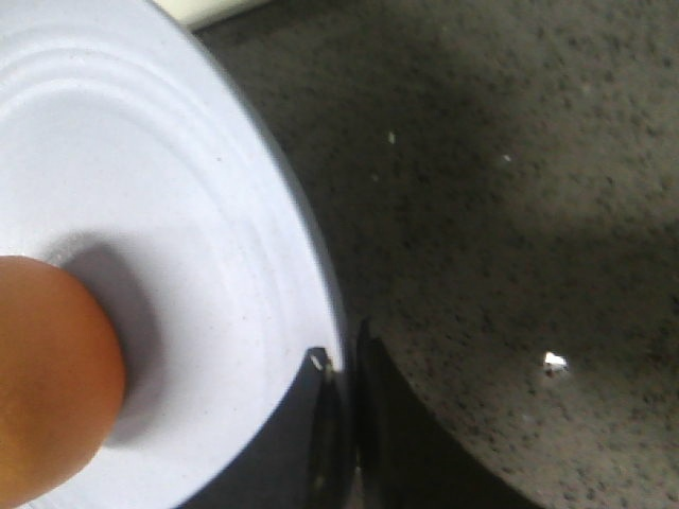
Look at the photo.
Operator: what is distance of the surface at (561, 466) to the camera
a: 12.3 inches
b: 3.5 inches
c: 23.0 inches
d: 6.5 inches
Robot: d
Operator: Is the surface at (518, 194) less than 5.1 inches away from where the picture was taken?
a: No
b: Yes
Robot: a
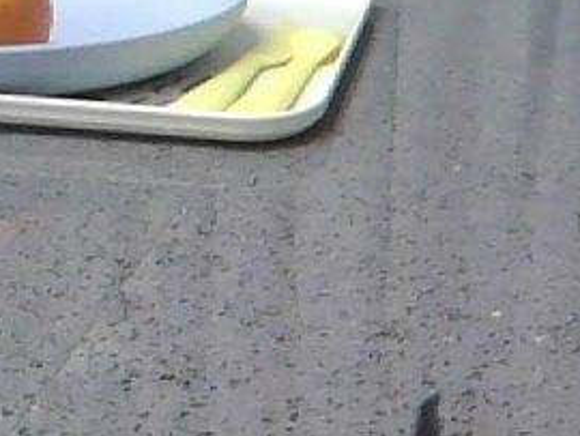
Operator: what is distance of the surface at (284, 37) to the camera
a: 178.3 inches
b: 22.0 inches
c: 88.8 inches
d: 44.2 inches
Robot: b
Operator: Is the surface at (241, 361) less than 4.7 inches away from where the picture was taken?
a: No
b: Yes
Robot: a
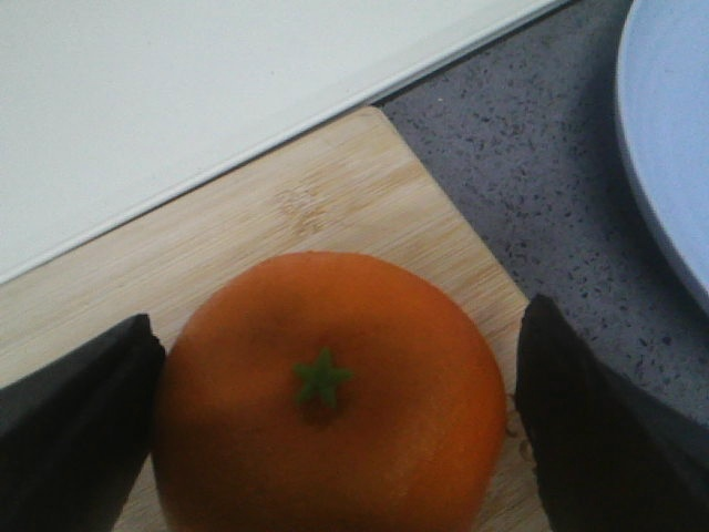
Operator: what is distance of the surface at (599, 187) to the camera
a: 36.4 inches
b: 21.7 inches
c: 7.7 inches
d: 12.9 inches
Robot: c
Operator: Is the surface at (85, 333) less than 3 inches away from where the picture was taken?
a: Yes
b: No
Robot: b
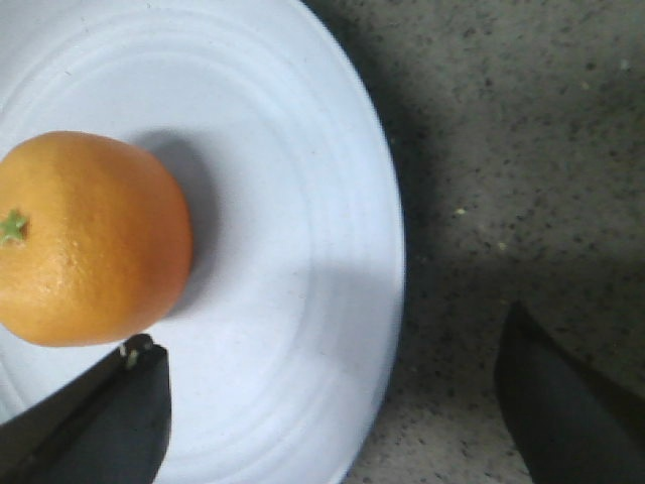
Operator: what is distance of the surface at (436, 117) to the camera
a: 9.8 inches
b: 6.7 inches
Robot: b
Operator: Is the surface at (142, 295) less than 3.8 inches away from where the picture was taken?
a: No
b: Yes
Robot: a
